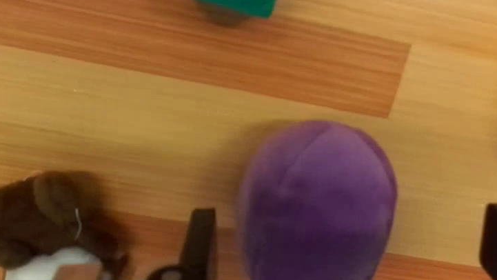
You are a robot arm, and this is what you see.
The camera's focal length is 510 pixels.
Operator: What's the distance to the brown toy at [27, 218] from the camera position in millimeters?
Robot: 192 mm.
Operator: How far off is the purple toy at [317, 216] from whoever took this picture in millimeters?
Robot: 171 mm.
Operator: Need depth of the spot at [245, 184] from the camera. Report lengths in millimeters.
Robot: 188 mm.
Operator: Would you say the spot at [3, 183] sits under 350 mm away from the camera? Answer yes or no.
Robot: Yes.
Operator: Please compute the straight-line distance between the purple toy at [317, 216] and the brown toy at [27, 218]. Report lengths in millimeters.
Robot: 109 mm.
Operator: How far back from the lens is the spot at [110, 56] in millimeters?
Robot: 200 mm.
